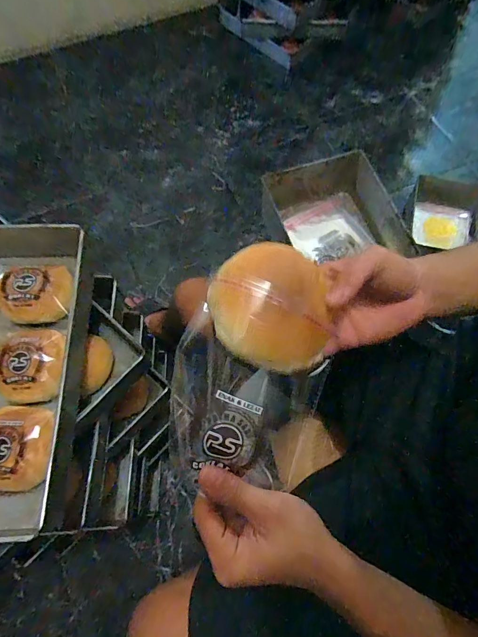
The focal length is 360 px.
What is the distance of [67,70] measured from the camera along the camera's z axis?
138.1 cm

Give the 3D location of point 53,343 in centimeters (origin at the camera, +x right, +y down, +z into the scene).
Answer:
(-24.1, 3.7, 48.0)

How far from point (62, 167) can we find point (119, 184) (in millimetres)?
213

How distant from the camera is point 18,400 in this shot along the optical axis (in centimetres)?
46.7

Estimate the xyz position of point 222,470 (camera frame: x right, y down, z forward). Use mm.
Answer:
(-11, 116, 257)

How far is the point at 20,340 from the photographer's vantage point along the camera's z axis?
48.0cm

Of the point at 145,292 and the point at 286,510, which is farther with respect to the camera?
the point at 145,292

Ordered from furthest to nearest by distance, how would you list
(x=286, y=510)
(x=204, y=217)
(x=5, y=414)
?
(x=204, y=217), (x=5, y=414), (x=286, y=510)

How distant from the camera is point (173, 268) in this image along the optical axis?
3.856 ft

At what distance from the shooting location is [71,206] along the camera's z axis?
1.27 meters

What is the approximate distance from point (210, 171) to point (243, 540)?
1.23m

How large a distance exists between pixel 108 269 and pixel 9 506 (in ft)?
2.48

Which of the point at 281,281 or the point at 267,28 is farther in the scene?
the point at 267,28

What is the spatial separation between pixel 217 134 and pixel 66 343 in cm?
103.3

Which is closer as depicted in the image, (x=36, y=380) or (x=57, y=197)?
(x=36, y=380)

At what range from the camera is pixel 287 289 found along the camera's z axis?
273 mm

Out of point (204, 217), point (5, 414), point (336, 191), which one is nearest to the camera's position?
point (5, 414)

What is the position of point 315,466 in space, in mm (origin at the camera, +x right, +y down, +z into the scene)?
(125, 240, 544)

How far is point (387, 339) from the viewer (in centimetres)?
33.5

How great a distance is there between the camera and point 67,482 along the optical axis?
0.45 metres

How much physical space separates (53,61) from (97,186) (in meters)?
0.48

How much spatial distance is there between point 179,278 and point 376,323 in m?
0.90

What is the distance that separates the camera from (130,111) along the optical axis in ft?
4.54
